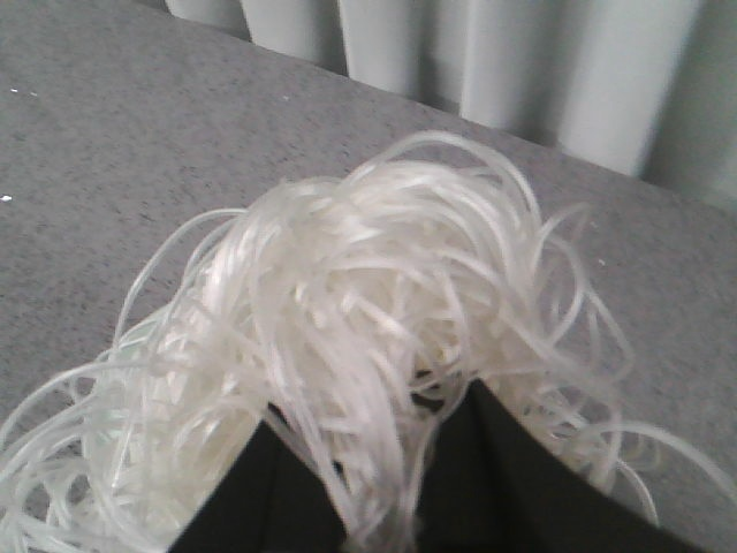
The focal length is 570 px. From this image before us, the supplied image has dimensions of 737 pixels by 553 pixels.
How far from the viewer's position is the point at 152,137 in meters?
0.571

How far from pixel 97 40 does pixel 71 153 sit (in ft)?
0.619

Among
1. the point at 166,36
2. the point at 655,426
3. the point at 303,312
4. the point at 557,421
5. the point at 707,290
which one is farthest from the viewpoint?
the point at 166,36

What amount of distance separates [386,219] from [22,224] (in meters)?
0.503

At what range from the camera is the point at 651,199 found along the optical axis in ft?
1.574

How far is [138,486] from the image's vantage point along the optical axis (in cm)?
13.5

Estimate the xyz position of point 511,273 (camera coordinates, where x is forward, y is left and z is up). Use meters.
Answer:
(0.124, -0.032, -0.002)

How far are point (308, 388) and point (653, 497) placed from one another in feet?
1.115

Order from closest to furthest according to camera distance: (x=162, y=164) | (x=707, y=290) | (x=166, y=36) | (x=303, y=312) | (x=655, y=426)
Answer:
(x=303, y=312), (x=655, y=426), (x=707, y=290), (x=162, y=164), (x=166, y=36)

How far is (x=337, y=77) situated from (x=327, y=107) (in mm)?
47

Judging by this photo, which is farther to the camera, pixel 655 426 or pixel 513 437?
pixel 655 426

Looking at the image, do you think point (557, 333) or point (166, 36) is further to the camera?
point (166, 36)

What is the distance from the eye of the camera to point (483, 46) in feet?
1.603

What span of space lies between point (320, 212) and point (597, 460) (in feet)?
0.318

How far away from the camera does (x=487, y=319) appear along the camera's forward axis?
0.382 feet

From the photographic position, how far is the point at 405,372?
4.01 inches

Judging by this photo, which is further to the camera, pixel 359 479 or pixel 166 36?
pixel 166 36

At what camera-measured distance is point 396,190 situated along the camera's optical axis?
0.420ft

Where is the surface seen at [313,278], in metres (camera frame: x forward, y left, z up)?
(0.114, 0.010, -0.003)

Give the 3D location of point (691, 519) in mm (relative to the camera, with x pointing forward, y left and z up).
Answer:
(343, -196, -154)

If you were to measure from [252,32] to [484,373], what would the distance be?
24.16 inches

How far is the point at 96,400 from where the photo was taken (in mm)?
165

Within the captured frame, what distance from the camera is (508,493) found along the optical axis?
74 mm
